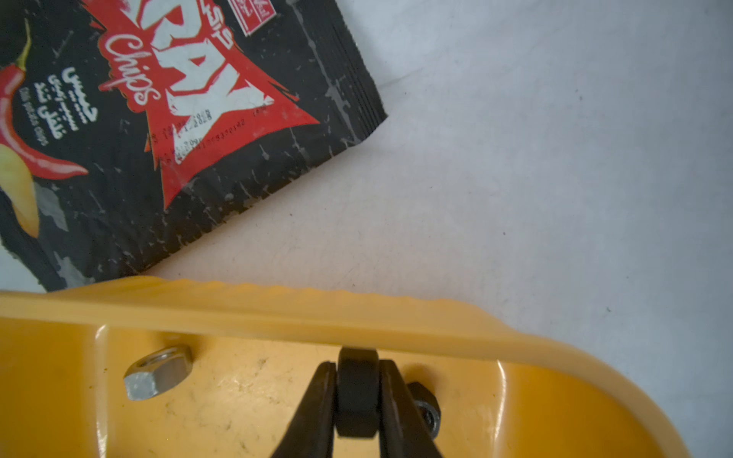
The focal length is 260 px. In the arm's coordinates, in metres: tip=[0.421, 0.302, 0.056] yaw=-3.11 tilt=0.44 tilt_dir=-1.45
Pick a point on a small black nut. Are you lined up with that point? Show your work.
Small black nut: at (426, 401)
Going straight down, the gripper lands at: (358, 375)
Gap right in the picture ≈ 0.030 m
Gap up in the picture ≈ -0.024 m
Picture right, in the arm's axes = (cos(yaw), sin(yaw)) = (cos(-3.11), sin(-3.11)) = (-1.000, -0.032)
Picture up, in the arm's axes = (-sin(yaw), cos(yaw)) = (0.032, -1.000)
Move = gap right × picture right + gap up × picture up = 0.030 × (-1.000, -0.032) + (-0.024) × (0.032, -1.000) = (-0.031, 0.023) m
Target = tip + move = (0.421, 0.302) + (-0.031, 0.023) = (0.390, 0.325) m
Distance to move = √((-0.031)² + 0.023²) = 0.039 m
Lined up (within 0.02 m)? 0.039 ≥ 0.02, so no
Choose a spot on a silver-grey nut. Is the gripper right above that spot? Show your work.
Silver-grey nut: at (156, 373)
Going straight down, the gripper lands at: (358, 375)
Gap right in the picture ≈ -0.090 m
Gap up in the picture ≈ -0.009 m
Picture right, in the arm's axes = (cos(yaw), sin(yaw)) = (cos(-3.11), sin(-3.11)) = (-1.000, -0.032)
Picture up, in the arm's axes = (-sin(yaw), cos(yaw)) = (0.032, -1.000)
Move = gap right × picture right + gap up × picture up = -0.090 × (-1.000, -0.032) + (-0.009) × (0.032, -1.000) = (0.090, 0.012) m
Target = tip + move = (0.421, 0.302) + (0.090, 0.012) = (0.511, 0.314) m
Distance to move = √(0.090² + 0.012²) = 0.091 m
Lined up (within 0.02 m)? 0.091 ≥ 0.02, so no
